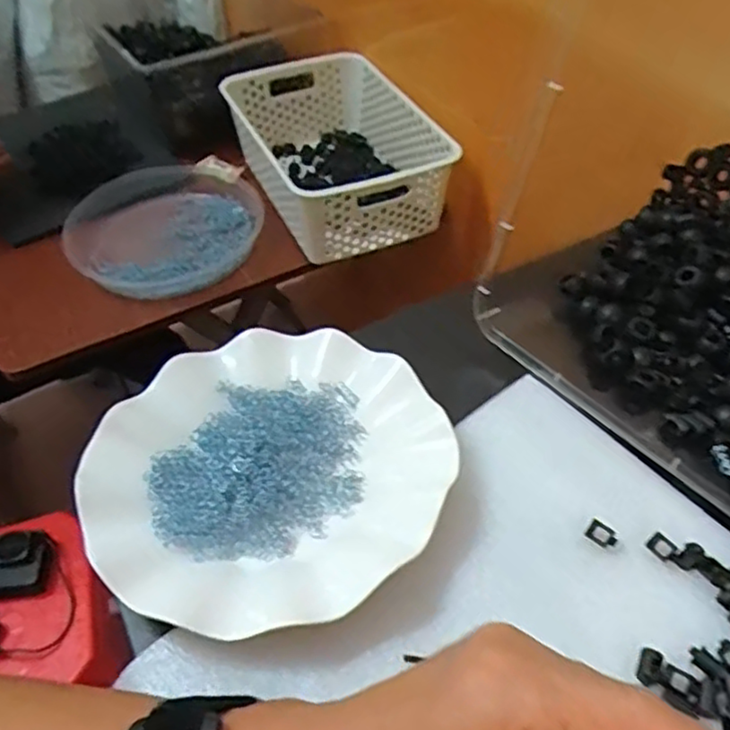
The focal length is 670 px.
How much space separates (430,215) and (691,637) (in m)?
0.615

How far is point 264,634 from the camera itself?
0.280 m

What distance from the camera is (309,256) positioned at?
0.800m

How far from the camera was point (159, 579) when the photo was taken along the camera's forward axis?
0.311 metres

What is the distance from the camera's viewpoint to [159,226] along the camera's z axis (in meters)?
0.890

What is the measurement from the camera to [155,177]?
89.5 cm

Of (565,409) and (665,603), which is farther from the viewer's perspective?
(565,409)

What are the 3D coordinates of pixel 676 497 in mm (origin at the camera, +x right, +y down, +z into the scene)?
(161, 68, 348)

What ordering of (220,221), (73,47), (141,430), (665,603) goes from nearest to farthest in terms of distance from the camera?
1. (665,603)
2. (141,430)
3. (220,221)
4. (73,47)

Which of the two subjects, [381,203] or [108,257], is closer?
[381,203]

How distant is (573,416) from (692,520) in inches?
3.19

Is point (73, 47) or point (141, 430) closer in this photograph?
point (141, 430)

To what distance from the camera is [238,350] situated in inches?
16.06

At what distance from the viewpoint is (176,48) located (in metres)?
1.036

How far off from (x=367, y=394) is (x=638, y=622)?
0.581ft

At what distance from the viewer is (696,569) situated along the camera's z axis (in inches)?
12.53

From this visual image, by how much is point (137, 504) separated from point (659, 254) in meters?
0.335

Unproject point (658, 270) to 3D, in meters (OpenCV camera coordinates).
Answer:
(0.176, -0.057, 0.404)

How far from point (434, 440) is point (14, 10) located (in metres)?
1.439

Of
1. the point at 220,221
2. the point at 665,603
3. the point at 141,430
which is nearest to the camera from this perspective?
the point at 665,603

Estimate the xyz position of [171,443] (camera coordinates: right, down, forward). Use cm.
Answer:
(-10.7, 4.3, 37.2)

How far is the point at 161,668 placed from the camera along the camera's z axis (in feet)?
0.979

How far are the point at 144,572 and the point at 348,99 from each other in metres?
0.816
